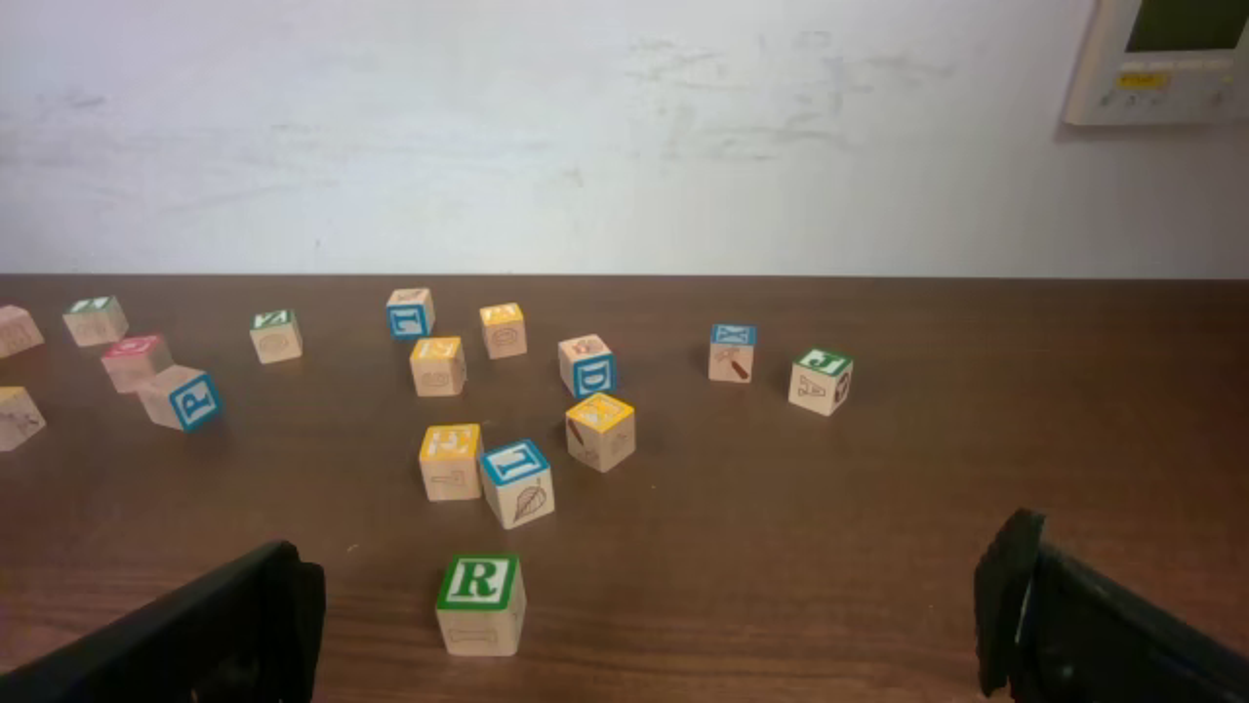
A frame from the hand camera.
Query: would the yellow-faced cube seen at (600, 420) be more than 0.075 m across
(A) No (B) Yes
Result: A
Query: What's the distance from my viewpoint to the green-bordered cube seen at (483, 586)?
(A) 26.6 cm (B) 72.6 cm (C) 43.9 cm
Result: A
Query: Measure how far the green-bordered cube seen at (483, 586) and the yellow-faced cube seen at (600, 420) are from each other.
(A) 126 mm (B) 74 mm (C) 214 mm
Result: A
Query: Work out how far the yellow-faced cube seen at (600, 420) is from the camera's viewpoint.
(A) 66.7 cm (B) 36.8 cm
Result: B
